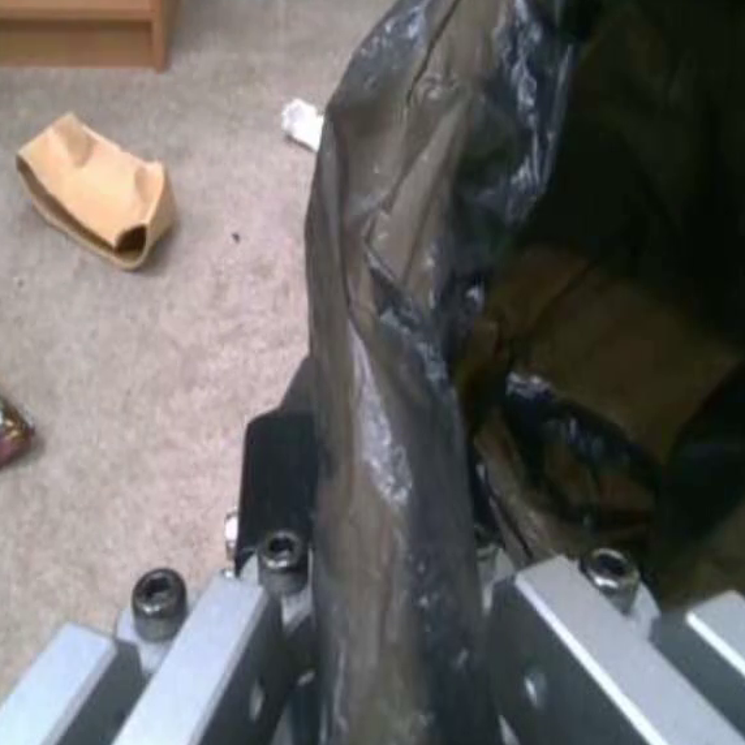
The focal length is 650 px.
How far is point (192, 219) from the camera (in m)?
0.728
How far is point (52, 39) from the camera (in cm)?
93.8
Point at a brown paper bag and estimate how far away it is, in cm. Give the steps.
Location: (98, 193)
Edge pixels: (24, 146), (166, 231)
Size in the image = √((166 - 24)² + (231 - 146)²) = 165 px
Actual size ≈ 18.0 cm
Depth = focal length × actual size / size in the image = 650 × 18.0 / 165 = 70.9 cm
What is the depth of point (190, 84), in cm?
92.4
